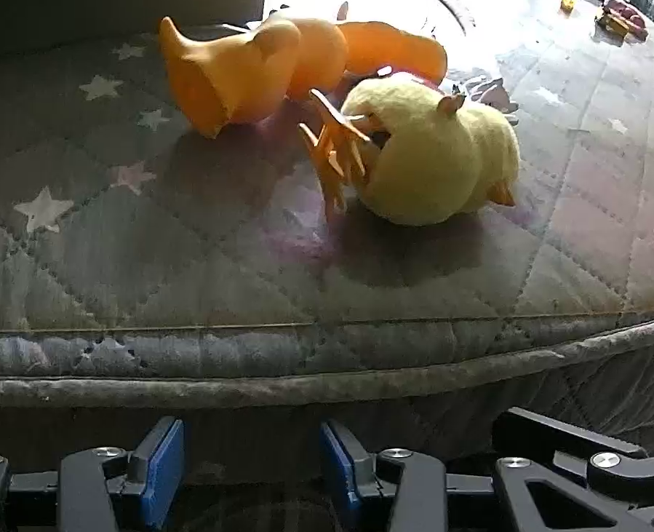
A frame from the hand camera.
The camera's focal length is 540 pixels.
1. How far into the scene is point (361, 383), counting from the camera, in centimeters? Digits only.
17.6
2. How far into the scene is the yellow plush chick at (435, 166), counting from the camera, in centimeters? Digits only.
18.9
3. How far into the scene is point (91, 39), counting from the camera, in centimeters? Digits only.
28.6
4. How far into the scene is point (409, 424), counting from the camera, in centimeters? Digits only.
19.1
5. How far into the scene is point (70, 333), counting from the camera, in centimeters? Digits only.
15.9
6. How far into the scene is point (513, 156), counting from the camera, in centimeters? Digits only.
21.2
7. Is point (466, 311) nearer than 11 cm to the camera or not?
no
